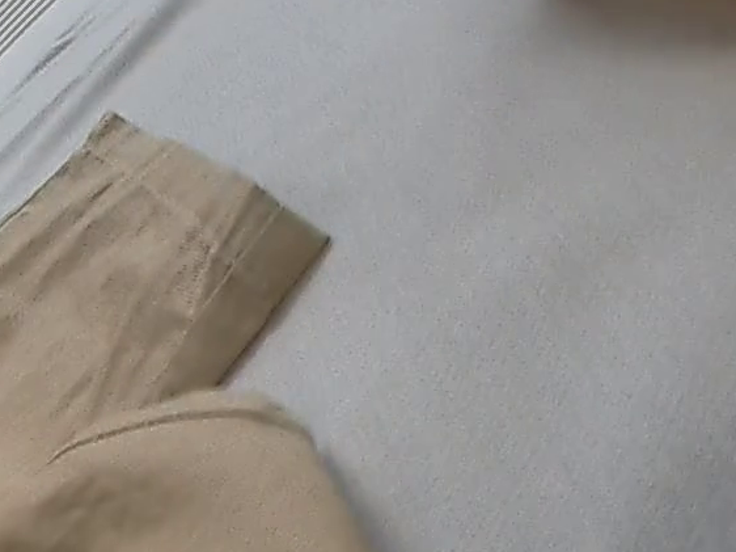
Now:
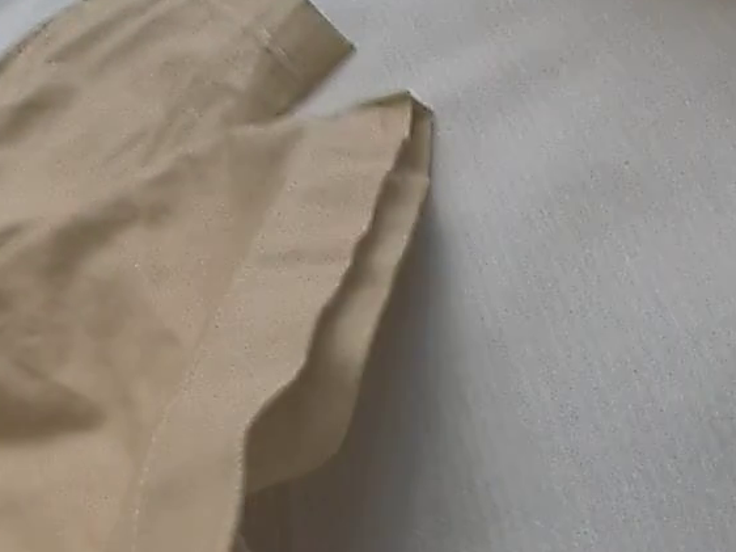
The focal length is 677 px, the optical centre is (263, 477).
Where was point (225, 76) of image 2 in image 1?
[171, 301]
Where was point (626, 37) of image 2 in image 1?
[718, 177]
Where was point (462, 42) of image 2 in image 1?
[478, 216]
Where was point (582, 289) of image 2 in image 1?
out of view
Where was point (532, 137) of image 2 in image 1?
[618, 365]
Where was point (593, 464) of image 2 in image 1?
out of view
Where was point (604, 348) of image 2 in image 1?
out of view
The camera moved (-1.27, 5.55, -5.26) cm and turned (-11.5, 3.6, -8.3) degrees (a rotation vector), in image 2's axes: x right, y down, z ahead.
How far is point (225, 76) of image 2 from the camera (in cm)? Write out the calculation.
Same point in image 1: (171, 301)
Lens distortion: too large to triangulate
Depth ~ 22.1 cm
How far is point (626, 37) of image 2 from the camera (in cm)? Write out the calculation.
Same point in image 1: (718, 177)
Lens distortion: too large to triangulate
Depth ~ 14.8 cm
